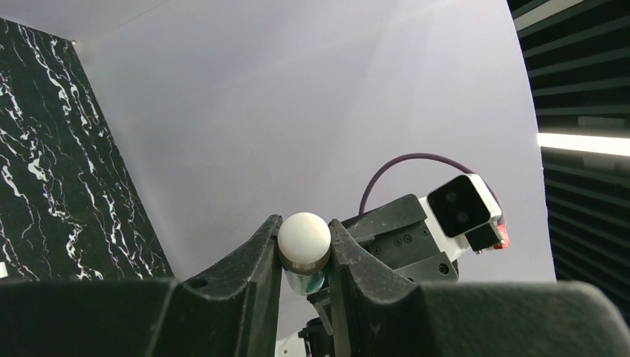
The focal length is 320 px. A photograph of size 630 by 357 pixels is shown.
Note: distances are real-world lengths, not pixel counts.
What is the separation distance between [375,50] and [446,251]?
1.913ft

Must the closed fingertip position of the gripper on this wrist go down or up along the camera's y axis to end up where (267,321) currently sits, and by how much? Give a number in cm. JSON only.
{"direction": "down", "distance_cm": 2.4}

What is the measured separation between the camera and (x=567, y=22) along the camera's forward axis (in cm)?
200.1

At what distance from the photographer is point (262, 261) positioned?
0.297ft

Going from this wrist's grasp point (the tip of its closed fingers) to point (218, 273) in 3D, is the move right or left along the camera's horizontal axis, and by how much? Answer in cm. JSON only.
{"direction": "left", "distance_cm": 2.0}

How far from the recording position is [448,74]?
2.324 ft

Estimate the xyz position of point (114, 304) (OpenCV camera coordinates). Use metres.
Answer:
(-0.019, 0.012, 0.031)

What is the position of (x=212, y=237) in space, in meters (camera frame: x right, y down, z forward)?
(-0.254, 0.148, 0.847)

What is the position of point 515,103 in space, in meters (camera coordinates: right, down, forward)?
(0.454, -0.173, 0.700)

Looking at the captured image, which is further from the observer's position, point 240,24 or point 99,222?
point 240,24

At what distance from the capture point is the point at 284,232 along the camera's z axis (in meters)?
0.11

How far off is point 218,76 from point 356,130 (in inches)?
14.13

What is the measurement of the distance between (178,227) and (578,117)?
8.890 feet

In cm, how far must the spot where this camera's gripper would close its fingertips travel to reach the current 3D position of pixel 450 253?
16.3

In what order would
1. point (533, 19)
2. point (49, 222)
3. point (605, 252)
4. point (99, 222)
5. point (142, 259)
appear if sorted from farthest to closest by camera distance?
point (605, 252) → point (533, 19) → point (142, 259) → point (99, 222) → point (49, 222)

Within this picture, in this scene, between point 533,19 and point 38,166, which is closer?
point 38,166

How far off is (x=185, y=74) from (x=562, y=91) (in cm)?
258.7

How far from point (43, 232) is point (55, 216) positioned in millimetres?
38

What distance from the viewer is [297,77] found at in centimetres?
75.1

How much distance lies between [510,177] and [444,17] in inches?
15.36

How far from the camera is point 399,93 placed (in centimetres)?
72.8

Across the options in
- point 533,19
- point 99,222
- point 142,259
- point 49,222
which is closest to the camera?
point 49,222

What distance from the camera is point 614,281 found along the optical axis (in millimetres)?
2479

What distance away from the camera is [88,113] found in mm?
725

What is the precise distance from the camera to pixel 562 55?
2.13 metres

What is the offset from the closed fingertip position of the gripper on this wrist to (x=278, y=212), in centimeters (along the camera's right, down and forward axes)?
(-7.6, 6.0, 66.5)

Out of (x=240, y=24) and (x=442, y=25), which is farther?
(x=240, y=24)
